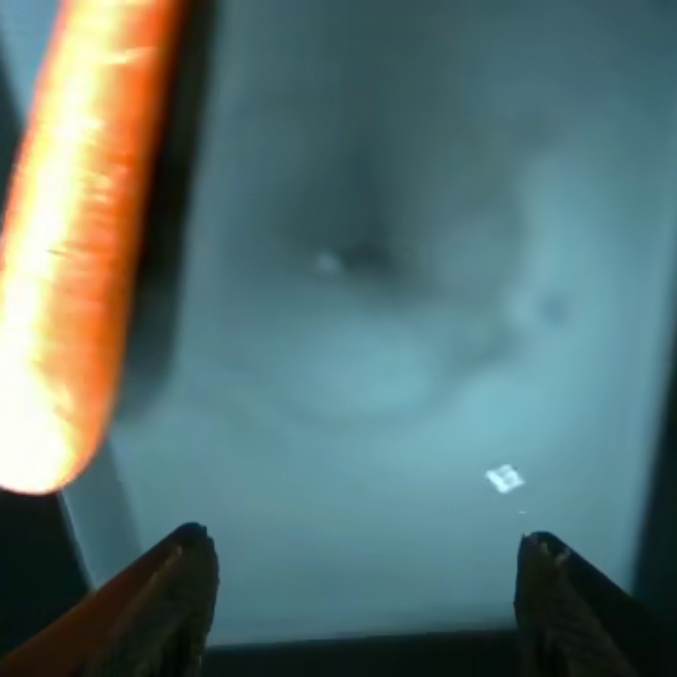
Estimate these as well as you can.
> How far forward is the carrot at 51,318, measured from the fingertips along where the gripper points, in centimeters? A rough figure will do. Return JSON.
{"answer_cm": 4}
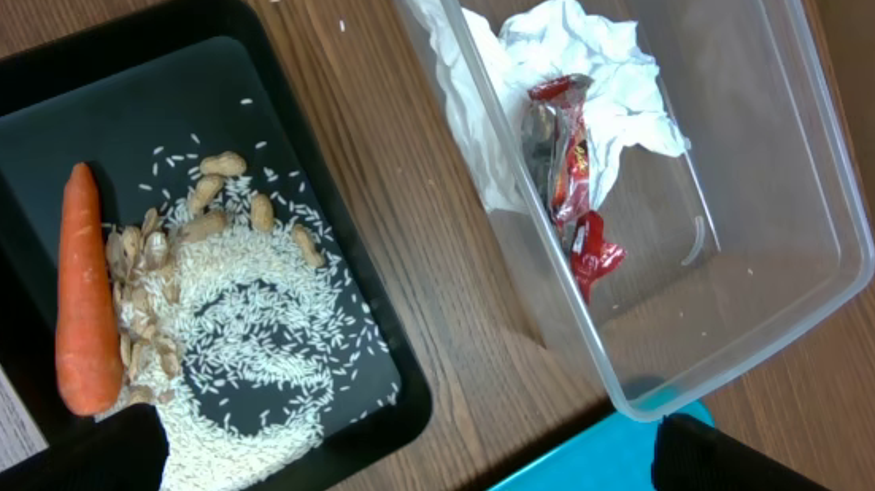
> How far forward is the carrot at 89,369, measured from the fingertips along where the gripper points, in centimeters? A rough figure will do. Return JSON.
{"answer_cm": 14}
